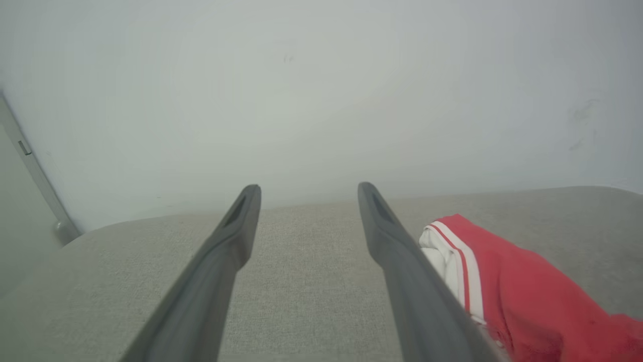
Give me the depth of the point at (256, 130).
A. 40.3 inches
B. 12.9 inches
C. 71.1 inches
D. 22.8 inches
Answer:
D
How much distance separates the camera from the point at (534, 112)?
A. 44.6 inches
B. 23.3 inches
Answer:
B
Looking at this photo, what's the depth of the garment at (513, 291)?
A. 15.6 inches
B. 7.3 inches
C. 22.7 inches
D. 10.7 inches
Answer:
B
